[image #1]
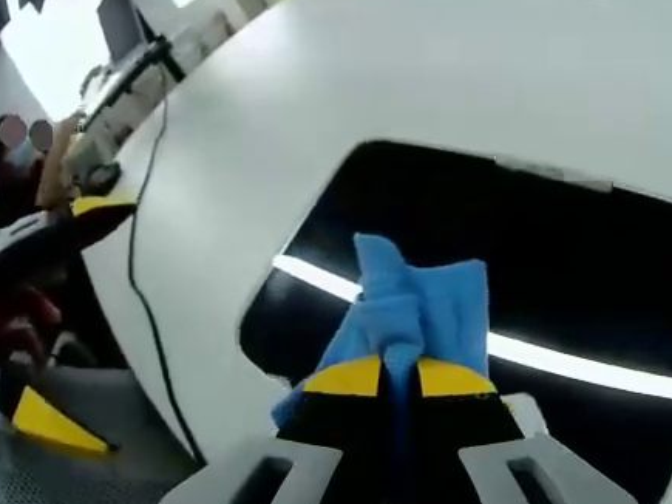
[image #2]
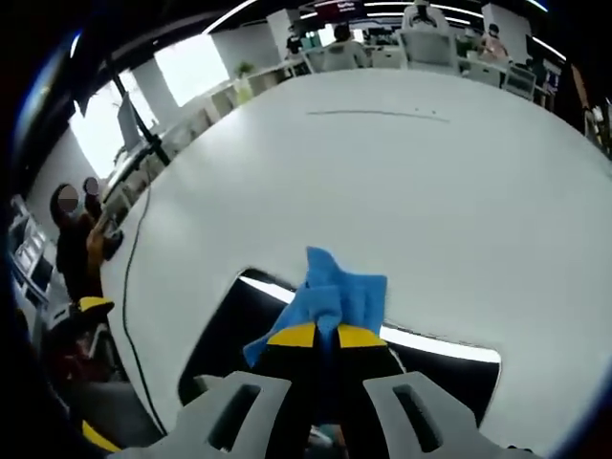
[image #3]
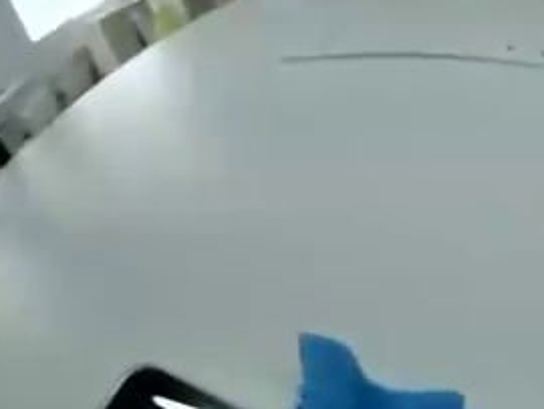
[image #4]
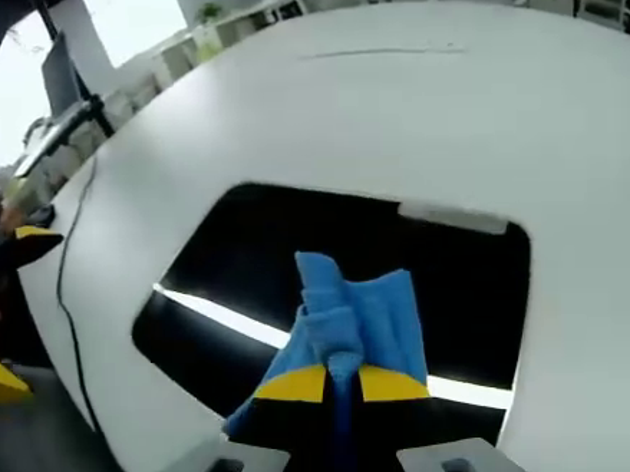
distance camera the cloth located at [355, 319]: 0.116 meters.
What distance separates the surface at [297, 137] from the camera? 0.287 meters.
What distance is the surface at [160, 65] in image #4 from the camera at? 3.469 meters.
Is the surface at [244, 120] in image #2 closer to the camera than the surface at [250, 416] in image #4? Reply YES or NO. NO.
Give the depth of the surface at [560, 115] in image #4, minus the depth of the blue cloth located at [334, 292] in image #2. 0.096 meters.
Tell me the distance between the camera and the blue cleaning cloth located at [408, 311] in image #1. 0.112 meters.
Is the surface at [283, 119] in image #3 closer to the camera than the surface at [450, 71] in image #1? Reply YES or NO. NO.
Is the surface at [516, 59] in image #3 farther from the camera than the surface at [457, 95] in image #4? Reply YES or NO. YES.
